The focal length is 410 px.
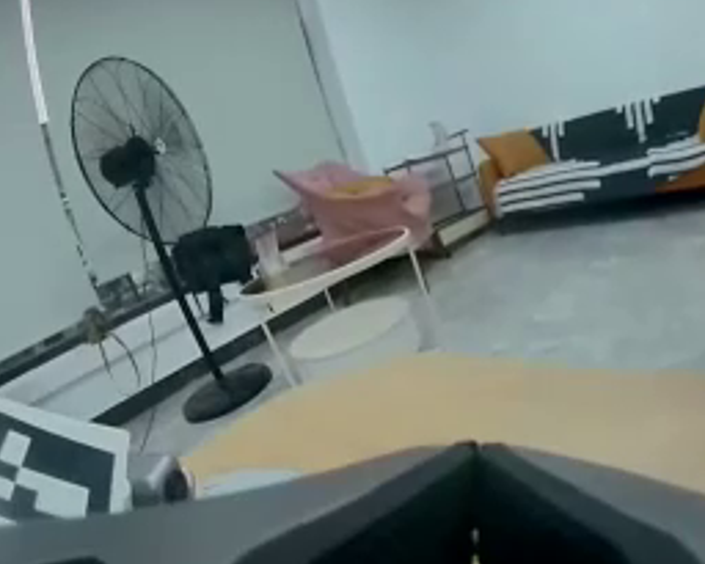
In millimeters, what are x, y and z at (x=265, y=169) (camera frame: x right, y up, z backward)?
(-577, 713, -2705)

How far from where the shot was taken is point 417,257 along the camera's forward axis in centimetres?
289.5

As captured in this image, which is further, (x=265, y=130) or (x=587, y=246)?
(x=265, y=130)

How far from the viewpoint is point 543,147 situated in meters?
2.73

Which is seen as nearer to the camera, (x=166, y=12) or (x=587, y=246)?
(x=587, y=246)

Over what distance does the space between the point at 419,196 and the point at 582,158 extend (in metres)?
1.11

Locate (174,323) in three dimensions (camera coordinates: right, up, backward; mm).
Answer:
(-924, -218, -2218)

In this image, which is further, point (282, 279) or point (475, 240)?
point (475, 240)

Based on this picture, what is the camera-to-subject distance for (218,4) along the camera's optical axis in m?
2.45

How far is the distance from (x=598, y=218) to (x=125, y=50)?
3025 mm

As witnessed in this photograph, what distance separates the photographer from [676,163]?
5.233 feet

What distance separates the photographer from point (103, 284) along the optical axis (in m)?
2.25

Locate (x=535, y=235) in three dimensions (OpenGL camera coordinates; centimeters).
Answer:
(114.5, 28.9, -243.2)

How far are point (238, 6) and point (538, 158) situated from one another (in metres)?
2.33

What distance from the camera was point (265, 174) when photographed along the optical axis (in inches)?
106.83

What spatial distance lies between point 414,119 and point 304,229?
3.996 feet

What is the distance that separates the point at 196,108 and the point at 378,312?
179.1 cm

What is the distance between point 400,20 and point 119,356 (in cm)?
301.6

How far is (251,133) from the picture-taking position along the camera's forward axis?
8.671 feet

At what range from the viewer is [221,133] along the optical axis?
253.7cm

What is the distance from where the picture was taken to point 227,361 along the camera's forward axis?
2360mm

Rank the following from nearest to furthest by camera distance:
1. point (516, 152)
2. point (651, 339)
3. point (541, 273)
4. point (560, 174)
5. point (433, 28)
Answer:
point (651, 339) < point (541, 273) < point (560, 174) < point (516, 152) < point (433, 28)

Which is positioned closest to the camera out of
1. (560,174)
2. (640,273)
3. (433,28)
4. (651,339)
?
(651,339)
